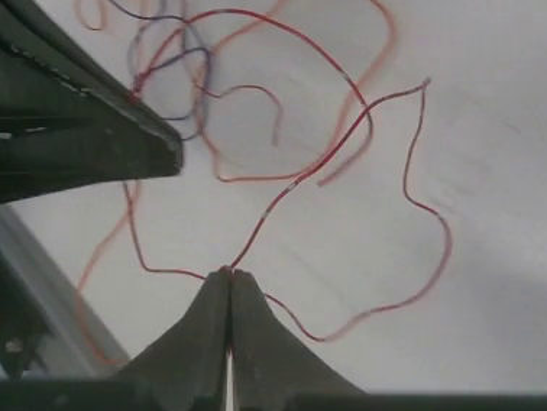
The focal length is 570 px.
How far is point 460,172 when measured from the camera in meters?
0.296

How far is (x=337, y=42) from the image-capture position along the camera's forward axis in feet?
1.135

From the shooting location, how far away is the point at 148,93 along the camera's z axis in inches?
17.17

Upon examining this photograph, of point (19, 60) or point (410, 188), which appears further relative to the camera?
point (410, 188)

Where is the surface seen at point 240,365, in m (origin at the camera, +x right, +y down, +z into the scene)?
(-0.005, 0.024, 0.084)

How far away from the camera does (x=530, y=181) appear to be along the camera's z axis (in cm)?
27.8

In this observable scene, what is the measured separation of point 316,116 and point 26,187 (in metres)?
0.204

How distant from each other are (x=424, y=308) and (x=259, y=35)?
0.677 feet

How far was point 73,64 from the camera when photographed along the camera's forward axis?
178 mm

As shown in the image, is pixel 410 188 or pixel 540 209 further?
pixel 410 188

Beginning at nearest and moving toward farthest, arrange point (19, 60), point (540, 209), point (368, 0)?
point (19, 60) → point (540, 209) → point (368, 0)

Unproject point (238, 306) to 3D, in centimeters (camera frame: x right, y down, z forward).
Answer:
(-0.7, 2.0, 11.5)

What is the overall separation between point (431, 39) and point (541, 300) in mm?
146

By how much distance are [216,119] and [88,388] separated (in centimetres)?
36.9

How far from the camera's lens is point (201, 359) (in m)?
0.086

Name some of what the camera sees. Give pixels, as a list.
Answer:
- thin red wire [333,154]

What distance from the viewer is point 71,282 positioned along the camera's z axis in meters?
0.469

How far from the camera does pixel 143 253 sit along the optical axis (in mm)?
421
